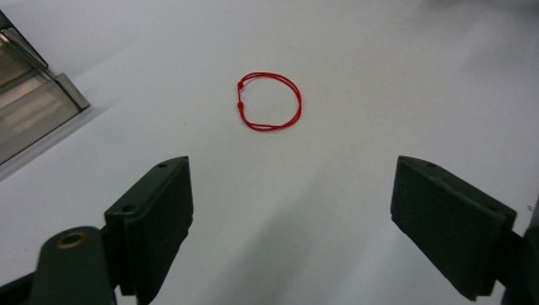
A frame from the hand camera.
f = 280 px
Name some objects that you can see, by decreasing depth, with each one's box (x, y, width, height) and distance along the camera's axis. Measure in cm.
1. clear plastic container: [0, 24, 89, 140]; 20.1 cm
2. red string bracelet: [238, 72, 65, 60]; 19.0 cm

